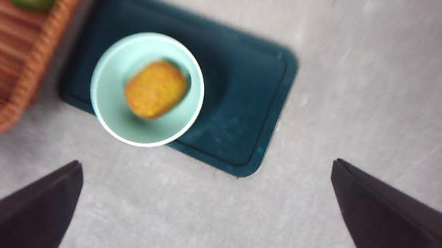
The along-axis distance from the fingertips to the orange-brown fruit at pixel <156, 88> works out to 24.1 cm.
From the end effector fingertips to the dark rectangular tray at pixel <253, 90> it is 28.9 cm.
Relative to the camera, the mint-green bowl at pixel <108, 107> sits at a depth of 37.5 cm.
